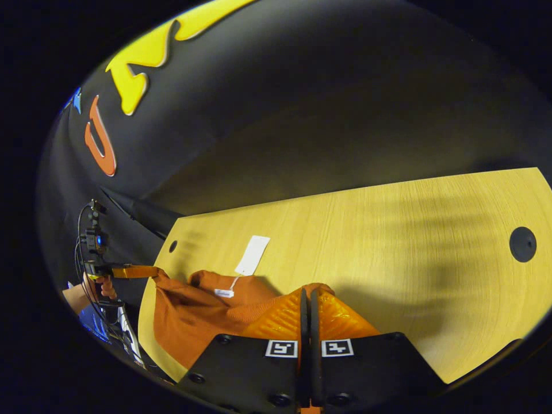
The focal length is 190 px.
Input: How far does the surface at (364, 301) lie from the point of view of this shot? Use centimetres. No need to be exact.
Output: 18 centimetres
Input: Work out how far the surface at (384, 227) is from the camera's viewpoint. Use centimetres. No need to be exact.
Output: 23 centimetres
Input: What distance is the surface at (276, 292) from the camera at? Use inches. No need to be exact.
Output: 10 inches
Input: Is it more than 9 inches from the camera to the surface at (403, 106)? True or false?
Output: false
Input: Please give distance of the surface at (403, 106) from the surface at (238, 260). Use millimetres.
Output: 380 millimetres
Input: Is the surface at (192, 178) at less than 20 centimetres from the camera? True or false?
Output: false
